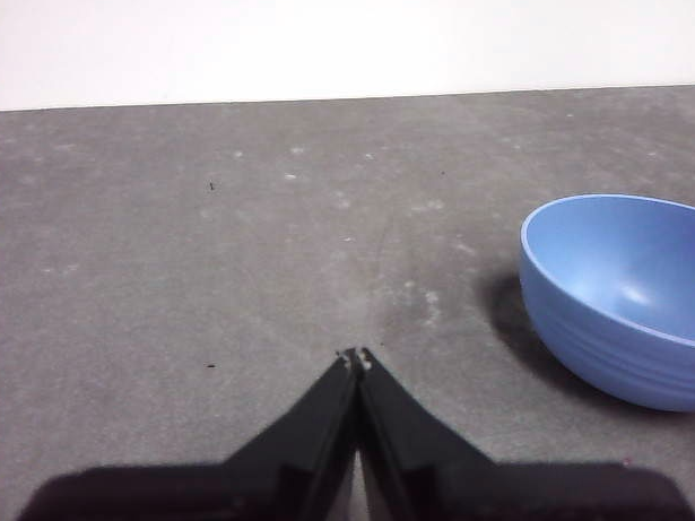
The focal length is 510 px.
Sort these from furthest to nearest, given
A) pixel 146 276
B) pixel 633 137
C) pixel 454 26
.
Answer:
pixel 454 26
pixel 633 137
pixel 146 276

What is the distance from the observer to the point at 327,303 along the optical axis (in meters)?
0.351

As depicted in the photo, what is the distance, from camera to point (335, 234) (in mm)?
430

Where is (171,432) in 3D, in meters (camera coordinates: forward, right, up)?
(0.259, -0.088, -0.086)

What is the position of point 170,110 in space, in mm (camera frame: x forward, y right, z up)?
(712, -243, 206)

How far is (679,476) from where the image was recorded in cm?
24.1

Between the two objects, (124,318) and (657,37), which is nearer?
(124,318)

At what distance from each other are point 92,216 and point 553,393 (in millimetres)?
389

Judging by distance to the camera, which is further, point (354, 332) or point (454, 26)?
point (454, 26)

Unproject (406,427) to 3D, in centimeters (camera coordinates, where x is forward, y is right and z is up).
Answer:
(8.9, 1.0, -2.9)

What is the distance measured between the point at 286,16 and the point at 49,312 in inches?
21.13

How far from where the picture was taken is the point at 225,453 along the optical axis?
24.9 cm

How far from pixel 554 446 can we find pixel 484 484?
230 mm

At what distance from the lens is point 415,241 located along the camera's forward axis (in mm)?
424

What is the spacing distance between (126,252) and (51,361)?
0.120 metres

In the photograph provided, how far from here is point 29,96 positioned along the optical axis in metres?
0.696

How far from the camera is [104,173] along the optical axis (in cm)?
52.5

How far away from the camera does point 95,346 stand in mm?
311

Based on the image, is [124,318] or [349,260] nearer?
[124,318]

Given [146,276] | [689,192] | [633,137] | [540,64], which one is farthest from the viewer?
[540,64]

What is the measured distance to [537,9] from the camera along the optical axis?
30.47 inches

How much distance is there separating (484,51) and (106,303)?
0.679 meters

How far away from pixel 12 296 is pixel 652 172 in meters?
0.607
